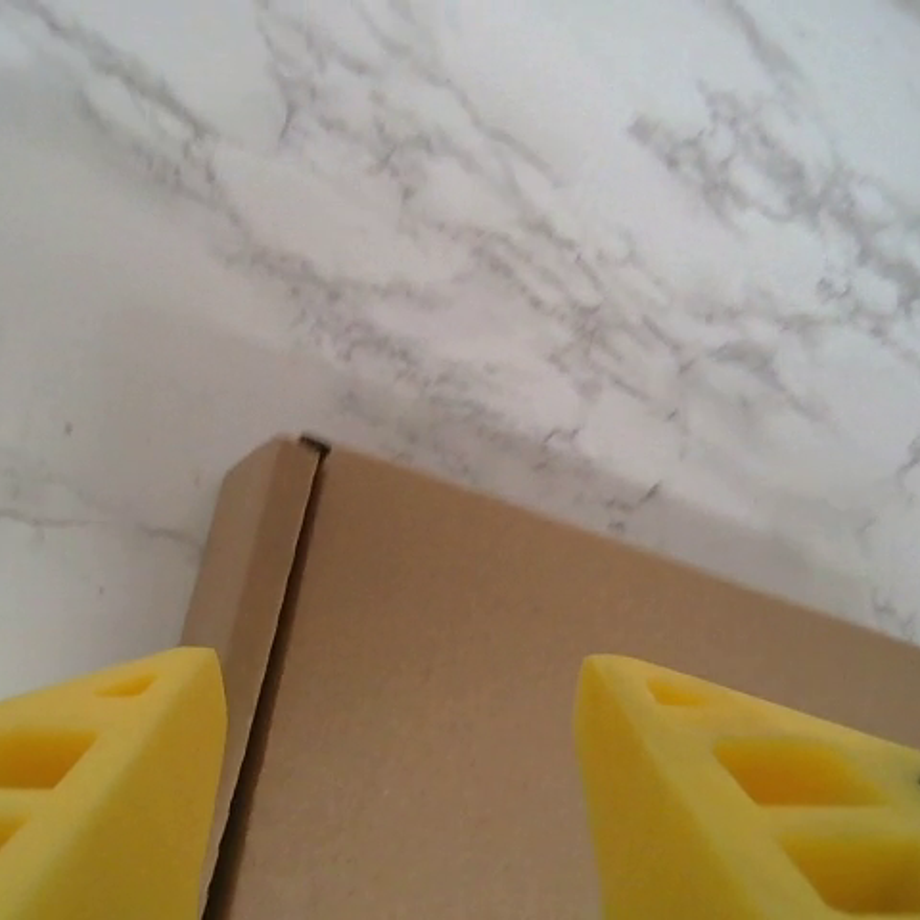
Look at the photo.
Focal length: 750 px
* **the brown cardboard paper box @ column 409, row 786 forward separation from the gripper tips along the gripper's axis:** 2.3cm
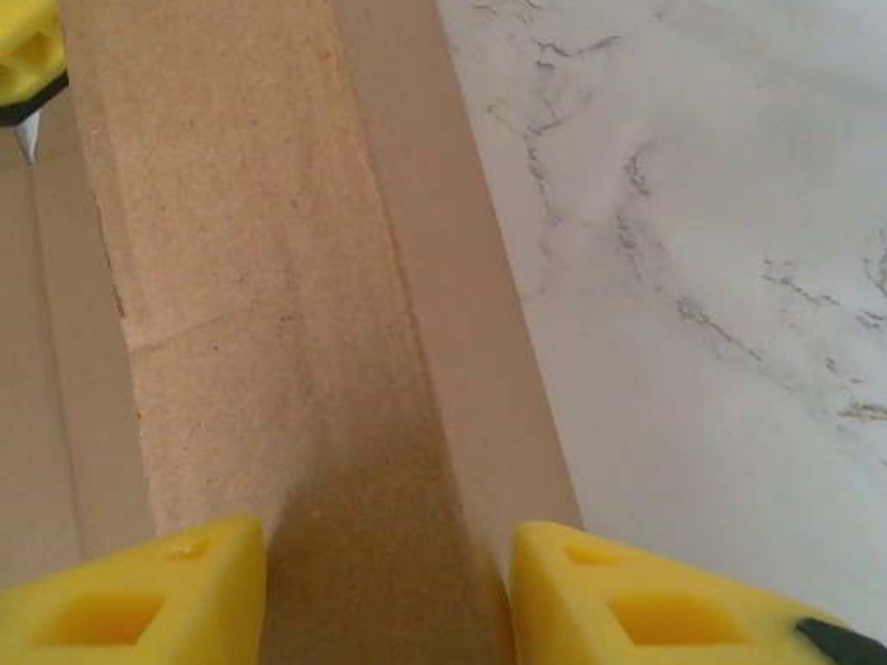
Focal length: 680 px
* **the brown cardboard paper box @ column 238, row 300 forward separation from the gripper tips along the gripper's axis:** 2.0cm
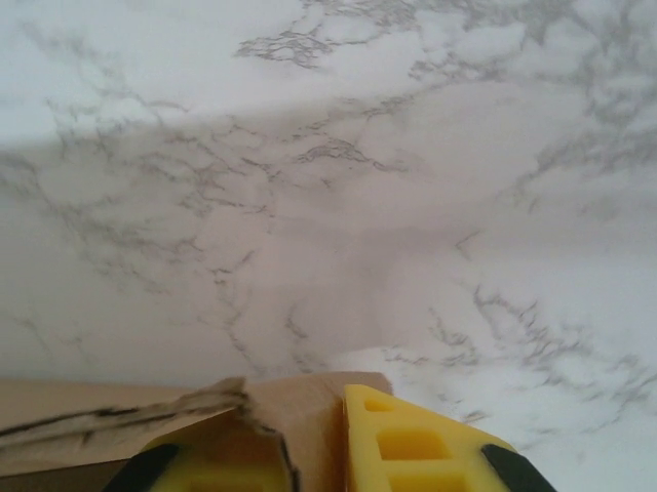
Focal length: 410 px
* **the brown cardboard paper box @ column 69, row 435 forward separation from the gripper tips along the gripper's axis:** 7.6cm
